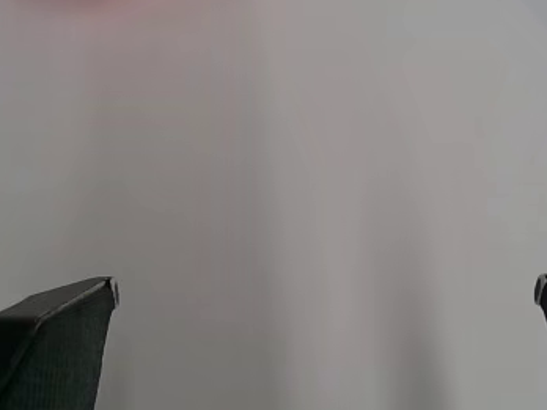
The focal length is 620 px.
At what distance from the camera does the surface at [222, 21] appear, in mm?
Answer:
It's roughly 206 mm from the lens.
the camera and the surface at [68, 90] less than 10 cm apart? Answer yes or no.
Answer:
no
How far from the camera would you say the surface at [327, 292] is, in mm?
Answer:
Close to 167 mm.
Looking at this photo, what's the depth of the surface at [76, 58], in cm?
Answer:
20.0 cm or so.
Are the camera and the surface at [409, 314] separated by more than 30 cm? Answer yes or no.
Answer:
no
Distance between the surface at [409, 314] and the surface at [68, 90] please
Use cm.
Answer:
12.3 cm
